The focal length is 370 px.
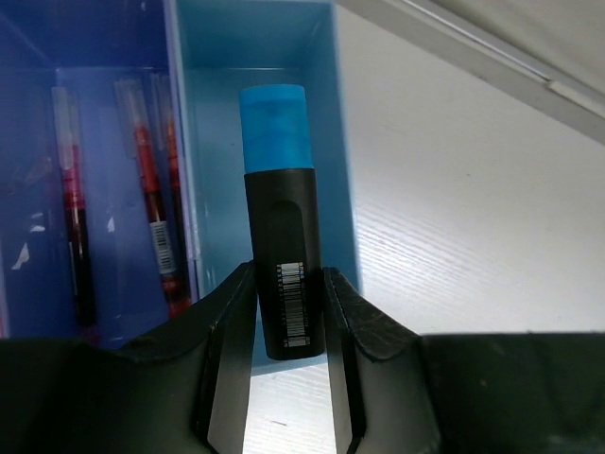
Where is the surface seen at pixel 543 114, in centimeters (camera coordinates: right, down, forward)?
(18.5, -9.1, 28.5)

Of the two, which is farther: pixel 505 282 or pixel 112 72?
pixel 505 282

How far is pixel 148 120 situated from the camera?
0.698 feet

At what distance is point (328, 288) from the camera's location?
0.376ft

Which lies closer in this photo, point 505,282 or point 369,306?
point 369,306

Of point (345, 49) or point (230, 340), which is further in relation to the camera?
point (345, 49)

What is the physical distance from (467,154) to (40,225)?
10.54 inches

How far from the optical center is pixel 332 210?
19.7 centimetres

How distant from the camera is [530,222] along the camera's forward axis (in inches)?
10.98

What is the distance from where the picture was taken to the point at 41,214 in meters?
0.176

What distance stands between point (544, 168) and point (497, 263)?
0.276 ft

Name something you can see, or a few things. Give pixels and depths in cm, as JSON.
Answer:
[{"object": "light blue bin", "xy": [216, 142], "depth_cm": 22.7}, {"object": "blue-capped marker", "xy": [281, 236], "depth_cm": 13.1}]

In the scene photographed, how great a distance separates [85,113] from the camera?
209 millimetres

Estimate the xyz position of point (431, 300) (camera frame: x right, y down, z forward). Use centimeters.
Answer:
(8.9, 4.8, 26.1)

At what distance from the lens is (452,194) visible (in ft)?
0.871

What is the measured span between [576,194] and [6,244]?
0.364 meters

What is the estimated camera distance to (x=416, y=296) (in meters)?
0.258
